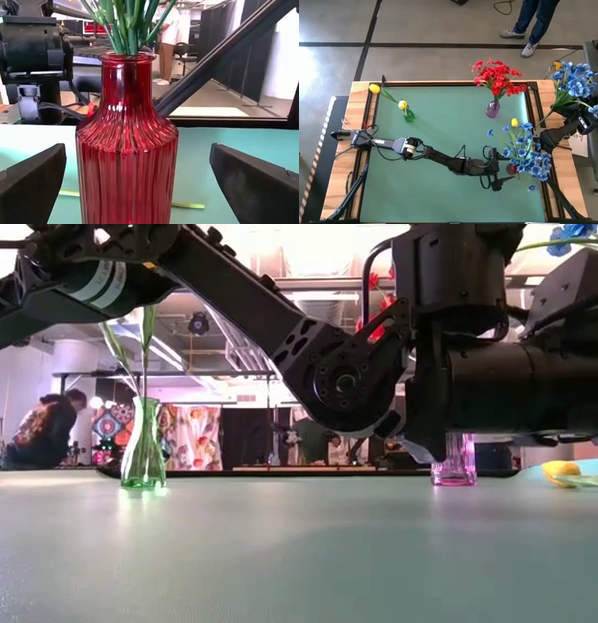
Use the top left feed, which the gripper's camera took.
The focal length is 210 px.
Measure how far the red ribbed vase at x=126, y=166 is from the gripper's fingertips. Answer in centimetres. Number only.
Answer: 1.5
